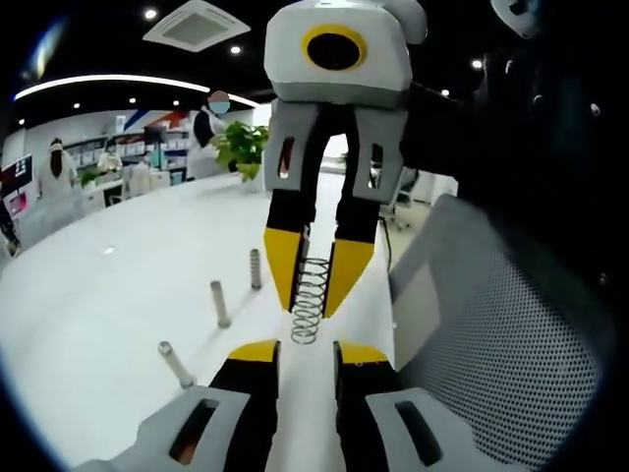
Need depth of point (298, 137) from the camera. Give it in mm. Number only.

113

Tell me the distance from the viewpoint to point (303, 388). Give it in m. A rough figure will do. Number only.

0.15

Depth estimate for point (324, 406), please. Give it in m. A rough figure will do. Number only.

0.14

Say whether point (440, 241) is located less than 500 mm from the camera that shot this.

Yes

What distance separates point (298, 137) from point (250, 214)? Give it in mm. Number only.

514

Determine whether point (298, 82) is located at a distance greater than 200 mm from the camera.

No

